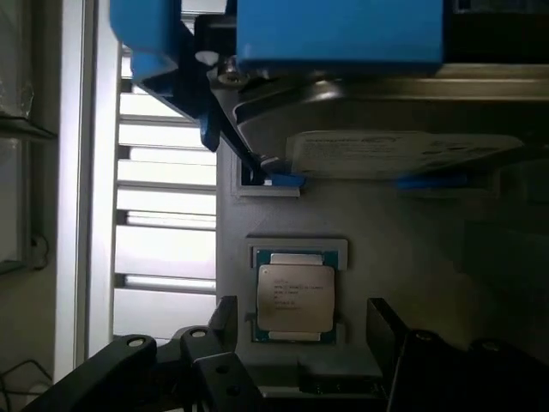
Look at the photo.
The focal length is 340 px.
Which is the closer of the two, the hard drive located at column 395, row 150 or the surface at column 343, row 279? The hard drive located at column 395, row 150
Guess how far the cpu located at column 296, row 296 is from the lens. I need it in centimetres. About 19 centimetres
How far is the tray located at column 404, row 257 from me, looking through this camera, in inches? About 8 inches
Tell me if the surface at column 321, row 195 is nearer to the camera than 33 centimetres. Yep
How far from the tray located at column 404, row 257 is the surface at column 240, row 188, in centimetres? About 11 centimetres
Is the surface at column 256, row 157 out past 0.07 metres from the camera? Yep
